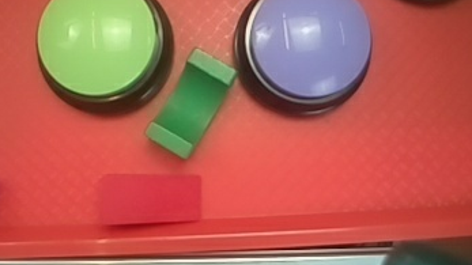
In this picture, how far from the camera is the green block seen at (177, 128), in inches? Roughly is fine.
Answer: 11 inches
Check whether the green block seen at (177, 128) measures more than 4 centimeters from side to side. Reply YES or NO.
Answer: NO
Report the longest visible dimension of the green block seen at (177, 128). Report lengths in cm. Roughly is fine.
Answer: 6 centimeters
